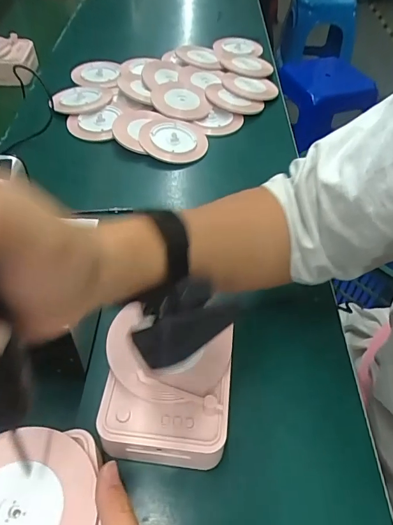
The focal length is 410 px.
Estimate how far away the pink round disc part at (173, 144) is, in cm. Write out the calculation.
Opposite edges: (139, 134), (208, 148)
Physical span ≈ 10.6 cm
Span in pixels = √((208 − 139)² + (148 − 134)²) = 70 px
Depth = focal length × physical span / span in pixels = 410 × 10.6 / 70 = 62.1 cm
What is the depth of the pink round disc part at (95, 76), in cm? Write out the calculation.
Opposite edges: (71, 71), (119, 75)
Physical span ≈ 8.8 cm
Span in pixels = √((119 − 71)² + (75 − 71)²) = 48 px
Depth = focal length × physical span / span in pixels = 410 × 8.8 / 48 = 75.2 cm
